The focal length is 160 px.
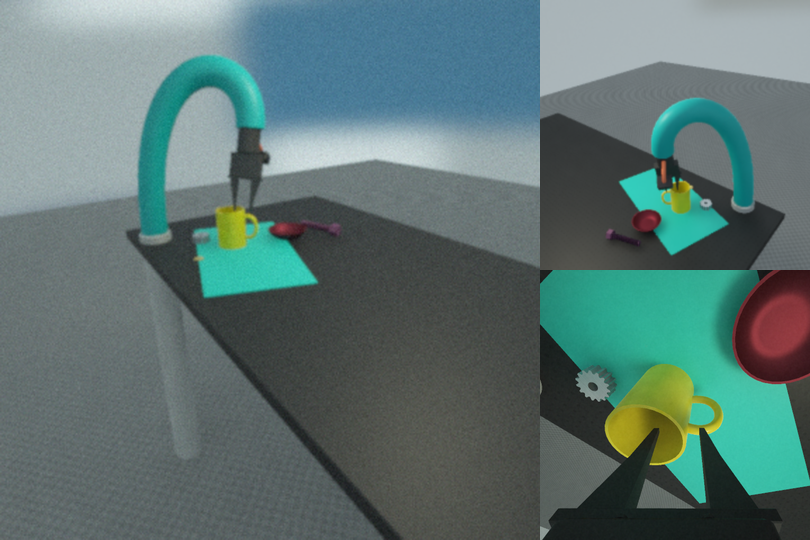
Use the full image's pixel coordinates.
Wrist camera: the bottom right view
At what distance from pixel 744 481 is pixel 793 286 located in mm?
326

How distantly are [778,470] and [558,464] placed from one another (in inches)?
90.57

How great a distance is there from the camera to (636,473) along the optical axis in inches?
3.70

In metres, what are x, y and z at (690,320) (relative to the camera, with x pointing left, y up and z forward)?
(-0.018, 0.095, 0.180)

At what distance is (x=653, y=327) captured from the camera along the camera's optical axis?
19.2cm

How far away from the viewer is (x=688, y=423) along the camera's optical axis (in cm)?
16.0

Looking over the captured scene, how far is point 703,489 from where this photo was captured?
14.10 inches

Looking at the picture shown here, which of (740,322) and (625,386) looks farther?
(625,386)

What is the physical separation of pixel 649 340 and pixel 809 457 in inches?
12.60

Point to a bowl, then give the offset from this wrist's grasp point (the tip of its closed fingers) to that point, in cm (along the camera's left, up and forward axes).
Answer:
(795, 323), offset (-12.3, 10.9, 0.8)

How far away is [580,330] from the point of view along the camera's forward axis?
210 mm

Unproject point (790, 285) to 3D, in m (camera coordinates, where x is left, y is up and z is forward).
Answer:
(-0.107, 0.111, 0.140)

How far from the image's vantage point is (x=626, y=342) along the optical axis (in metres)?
0.208

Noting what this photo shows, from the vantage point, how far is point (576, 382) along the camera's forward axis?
25.8 cm

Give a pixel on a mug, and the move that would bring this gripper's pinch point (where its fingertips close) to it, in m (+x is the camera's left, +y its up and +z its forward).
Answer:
[663,398], offset (0.014, 0.029, -0.006)

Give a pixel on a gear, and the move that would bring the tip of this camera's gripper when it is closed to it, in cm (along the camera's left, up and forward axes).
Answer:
(598, 378), offset (10.3, 5.8, 6.9)

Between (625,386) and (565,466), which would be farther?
(565,466)

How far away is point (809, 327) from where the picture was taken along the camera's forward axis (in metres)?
0.158

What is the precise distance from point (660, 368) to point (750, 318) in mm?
113

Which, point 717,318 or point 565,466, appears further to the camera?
point 565,466
